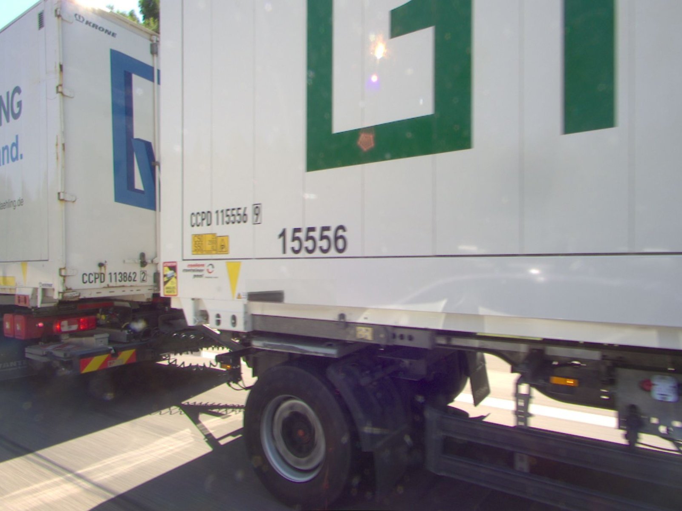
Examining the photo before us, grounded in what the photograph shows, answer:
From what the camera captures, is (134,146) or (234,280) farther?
(134,146)

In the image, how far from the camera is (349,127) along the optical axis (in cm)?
233

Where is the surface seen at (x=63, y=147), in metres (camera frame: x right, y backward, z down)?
(-2.61, -4.00, -0.98)

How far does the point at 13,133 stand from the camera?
4.62 m

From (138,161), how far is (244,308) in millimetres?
2211

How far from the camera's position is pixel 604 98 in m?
1.66

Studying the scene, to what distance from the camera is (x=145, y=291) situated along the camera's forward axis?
13.5 ft

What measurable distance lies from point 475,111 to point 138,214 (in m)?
3.32

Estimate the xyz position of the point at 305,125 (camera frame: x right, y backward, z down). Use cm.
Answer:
(-21, -249, -74)

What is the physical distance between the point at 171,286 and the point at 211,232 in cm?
74

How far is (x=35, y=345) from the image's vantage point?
15.3ft

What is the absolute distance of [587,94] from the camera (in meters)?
1.68

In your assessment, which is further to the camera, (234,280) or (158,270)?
(158,270)

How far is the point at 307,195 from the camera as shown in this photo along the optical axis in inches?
97.1

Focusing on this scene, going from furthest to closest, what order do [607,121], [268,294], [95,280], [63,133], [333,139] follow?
1. [63,133]
2. [95,280]
3. [268,294]
4. [333,139]
5. [607,121]

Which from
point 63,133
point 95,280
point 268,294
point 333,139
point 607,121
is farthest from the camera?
point 63,133

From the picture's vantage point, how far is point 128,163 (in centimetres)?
396

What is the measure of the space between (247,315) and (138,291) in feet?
6.25

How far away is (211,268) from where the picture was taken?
4.74 meters

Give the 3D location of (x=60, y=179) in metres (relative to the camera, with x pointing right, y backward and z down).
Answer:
(-2.67, -4.03, -0.69)

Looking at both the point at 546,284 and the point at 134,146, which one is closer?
the point at 546,284

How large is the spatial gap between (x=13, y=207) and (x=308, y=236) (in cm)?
398

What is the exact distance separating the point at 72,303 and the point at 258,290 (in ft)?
7.77
